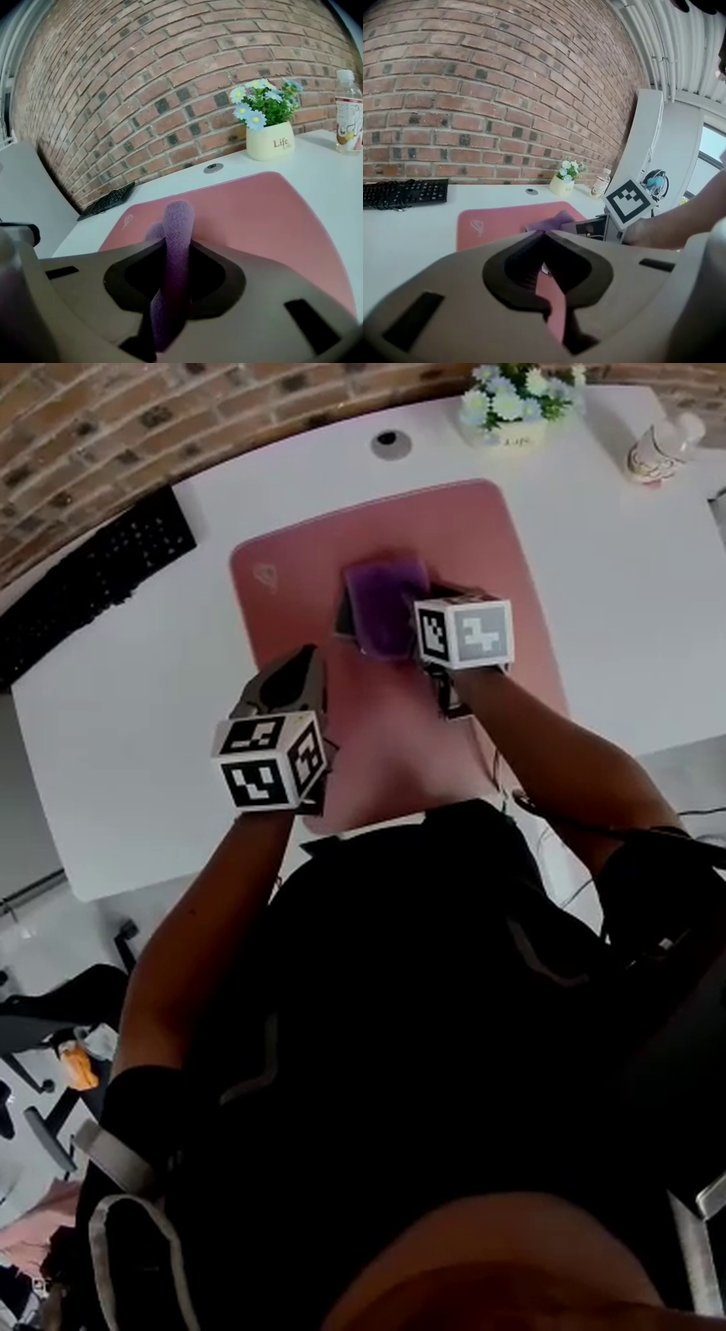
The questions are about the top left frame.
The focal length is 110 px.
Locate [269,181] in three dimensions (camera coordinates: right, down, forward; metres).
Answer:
(0.159, -0.002, 0.163)

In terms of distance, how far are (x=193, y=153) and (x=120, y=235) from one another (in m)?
0.337

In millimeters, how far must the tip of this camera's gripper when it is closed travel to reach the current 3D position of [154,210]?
149

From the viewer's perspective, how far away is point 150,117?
329 millimetres

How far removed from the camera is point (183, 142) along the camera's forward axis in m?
0.362

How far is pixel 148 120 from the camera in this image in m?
0.335

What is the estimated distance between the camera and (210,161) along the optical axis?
349mm

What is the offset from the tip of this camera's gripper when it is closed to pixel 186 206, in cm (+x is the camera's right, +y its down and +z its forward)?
(1.5, -3.2, 0.1)

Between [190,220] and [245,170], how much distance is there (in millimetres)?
194

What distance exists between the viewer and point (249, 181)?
0.190 meters

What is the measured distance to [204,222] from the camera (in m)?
0.158

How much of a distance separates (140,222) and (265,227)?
234mm

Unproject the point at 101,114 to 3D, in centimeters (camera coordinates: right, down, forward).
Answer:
(-32.0, -27.3, 32.9)

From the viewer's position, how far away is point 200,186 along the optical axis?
250mm

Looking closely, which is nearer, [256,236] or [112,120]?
[256,236]

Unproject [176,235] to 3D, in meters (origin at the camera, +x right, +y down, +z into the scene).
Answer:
(-0.005, 0.047, 0.089)

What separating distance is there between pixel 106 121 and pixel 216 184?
0.462m

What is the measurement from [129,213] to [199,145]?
311 mm

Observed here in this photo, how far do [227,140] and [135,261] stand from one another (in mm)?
390

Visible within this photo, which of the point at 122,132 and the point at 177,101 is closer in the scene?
the point at 177,101

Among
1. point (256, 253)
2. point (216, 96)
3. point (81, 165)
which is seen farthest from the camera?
point (81, 165)

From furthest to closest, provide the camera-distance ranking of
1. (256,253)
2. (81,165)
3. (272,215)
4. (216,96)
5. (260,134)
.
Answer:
(81,165) > (216,96) > (260,134) > (272,215) > (256,253)

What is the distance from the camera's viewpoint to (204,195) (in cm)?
21.2

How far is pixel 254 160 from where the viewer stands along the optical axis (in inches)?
9.50

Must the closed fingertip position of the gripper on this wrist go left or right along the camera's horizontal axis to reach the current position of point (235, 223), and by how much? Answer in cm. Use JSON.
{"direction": "right", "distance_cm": 8.5}

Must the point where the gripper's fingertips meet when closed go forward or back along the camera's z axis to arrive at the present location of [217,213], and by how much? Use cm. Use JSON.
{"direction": "forward", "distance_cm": 5.8}

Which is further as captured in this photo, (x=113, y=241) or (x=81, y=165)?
(x=81, y=165)
